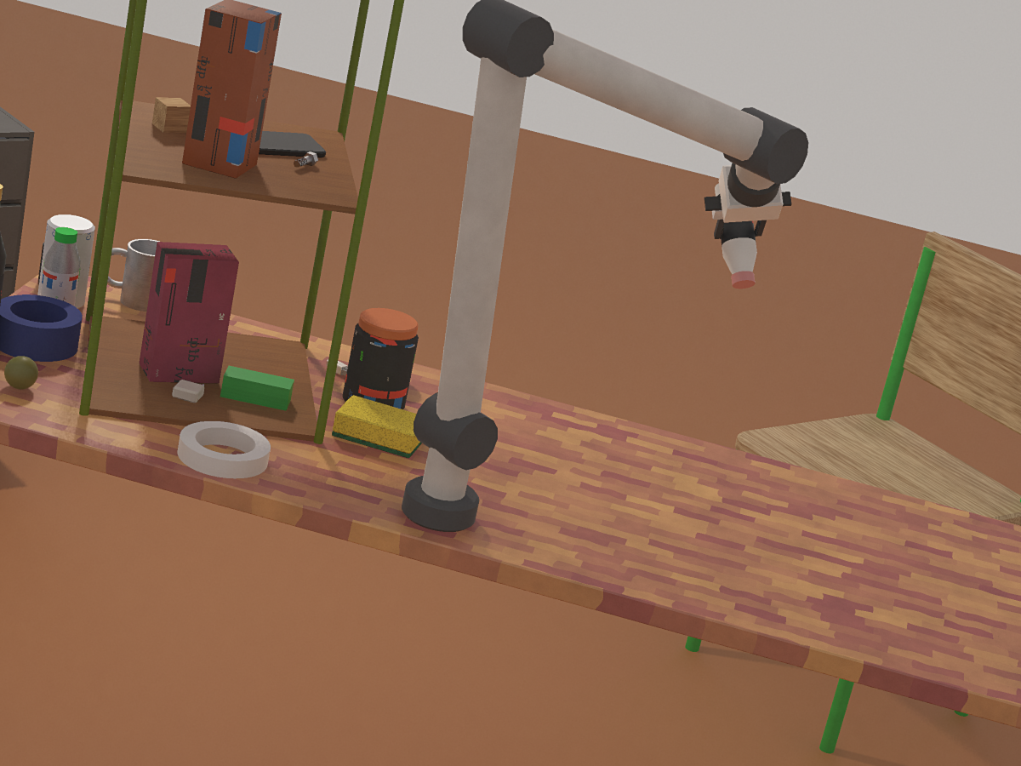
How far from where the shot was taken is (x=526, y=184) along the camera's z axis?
7.10m

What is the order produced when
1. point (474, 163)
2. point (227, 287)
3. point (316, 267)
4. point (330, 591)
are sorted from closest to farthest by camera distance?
point (474, 163) → point (227, 287) → point (316, 267) → point (330, 591)

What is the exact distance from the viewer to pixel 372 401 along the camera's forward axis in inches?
119.99

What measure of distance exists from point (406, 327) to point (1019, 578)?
2.876ft

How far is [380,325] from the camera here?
3050mm

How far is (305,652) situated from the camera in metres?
4.18

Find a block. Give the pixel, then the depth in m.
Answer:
[257,388], 3.020 m

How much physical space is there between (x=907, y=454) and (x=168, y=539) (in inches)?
56.78

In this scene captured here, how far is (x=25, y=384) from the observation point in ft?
9.60

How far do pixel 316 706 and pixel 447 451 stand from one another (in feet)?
4.47

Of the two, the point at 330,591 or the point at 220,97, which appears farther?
the point at 330,591

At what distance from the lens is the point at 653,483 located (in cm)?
307.1

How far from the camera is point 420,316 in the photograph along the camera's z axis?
5.87 meters

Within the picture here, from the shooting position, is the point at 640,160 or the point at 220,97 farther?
the point at 640,160

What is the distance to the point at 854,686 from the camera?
4.48 meters

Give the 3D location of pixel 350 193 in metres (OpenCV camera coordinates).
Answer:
(-0.202, -0.240, 2.905)

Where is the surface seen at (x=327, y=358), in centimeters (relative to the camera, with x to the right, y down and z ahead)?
(-25.9, -3.4, 324.3)

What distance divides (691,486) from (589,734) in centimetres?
114.3
